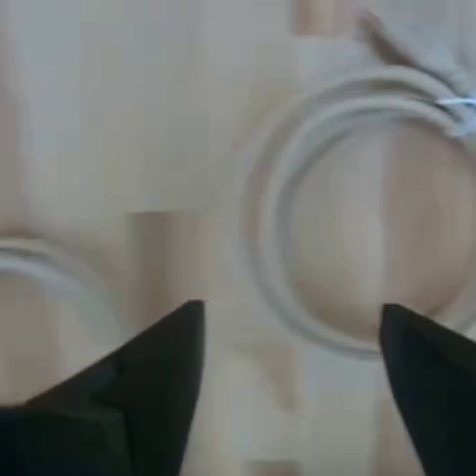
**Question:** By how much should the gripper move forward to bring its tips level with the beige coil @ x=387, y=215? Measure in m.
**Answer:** 0.116 m

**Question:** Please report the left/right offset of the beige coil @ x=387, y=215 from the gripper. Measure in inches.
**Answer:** right: 2.3 in

